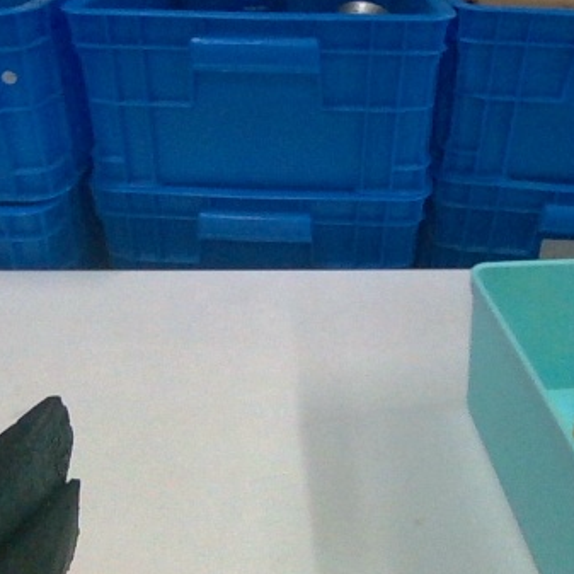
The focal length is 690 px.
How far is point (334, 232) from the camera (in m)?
0.638
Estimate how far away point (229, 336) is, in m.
0.525
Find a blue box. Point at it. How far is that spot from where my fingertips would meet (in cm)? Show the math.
Where the fingertips would meet: pixel (357, 407), depth ≈ 10.0 cm
Blue box: pixel (300, 97), depth ≈ 57.7 cm
Ahead = object depth - fingertip depth = 57.7 - 10.0 = 47.7 cm
Right of the fingertips ≈ -0.6 cm
Down from the fingertips ≈ -15.1 cm
Distance = √(ahead² + right² + down²) = √(47.7² + (-0.6)² + (-15.1)²) = 50.0 cm
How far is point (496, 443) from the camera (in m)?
0.394
